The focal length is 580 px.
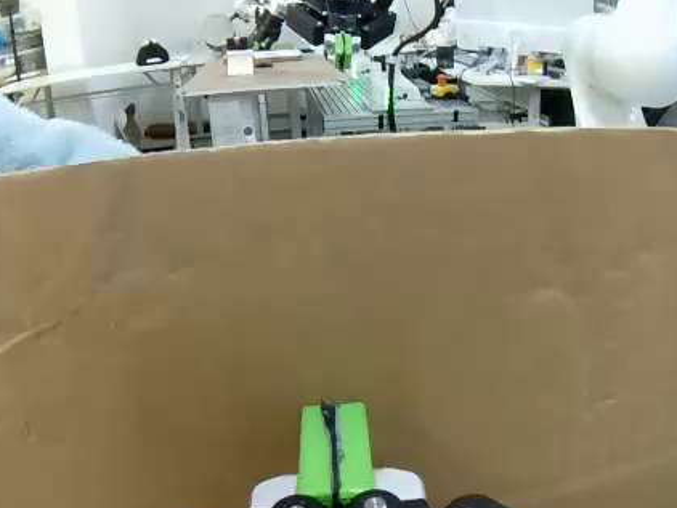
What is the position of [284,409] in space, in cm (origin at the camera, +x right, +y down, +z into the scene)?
(-1.3, 4.0, 14.4)

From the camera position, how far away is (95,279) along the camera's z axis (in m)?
0.122

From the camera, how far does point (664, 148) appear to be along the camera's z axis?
138 millimetres

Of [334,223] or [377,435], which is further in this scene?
[377,435]

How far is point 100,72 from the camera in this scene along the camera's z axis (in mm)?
2866

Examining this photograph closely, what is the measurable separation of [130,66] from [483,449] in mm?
3150

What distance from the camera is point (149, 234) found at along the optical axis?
0.121m

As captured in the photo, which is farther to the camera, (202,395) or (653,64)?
(653,64)

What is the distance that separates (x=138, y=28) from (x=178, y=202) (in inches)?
195.77

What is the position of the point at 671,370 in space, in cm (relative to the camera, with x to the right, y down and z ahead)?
(11.6, 3.9, 17.5)

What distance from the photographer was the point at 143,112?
179.81 inches

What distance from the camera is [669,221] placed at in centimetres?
15.0

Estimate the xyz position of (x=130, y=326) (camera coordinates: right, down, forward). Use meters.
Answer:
(-0.048, 0.017, 0.128)

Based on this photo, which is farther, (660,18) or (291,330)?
(660,18)

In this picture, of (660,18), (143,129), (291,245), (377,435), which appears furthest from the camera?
(143,129)

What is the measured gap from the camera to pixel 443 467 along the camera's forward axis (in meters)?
0.162

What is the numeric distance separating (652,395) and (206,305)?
0.152 m

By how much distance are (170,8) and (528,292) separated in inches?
195.51

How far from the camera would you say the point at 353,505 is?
0.103 metres

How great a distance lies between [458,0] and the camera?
2.205 meters

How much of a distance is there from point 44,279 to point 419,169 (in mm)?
88

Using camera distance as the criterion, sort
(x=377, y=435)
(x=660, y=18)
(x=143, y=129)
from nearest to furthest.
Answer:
(x=377, y=435) → (x=660, y=18) → (x=143, y=129)

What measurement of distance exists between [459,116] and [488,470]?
2.078 metres
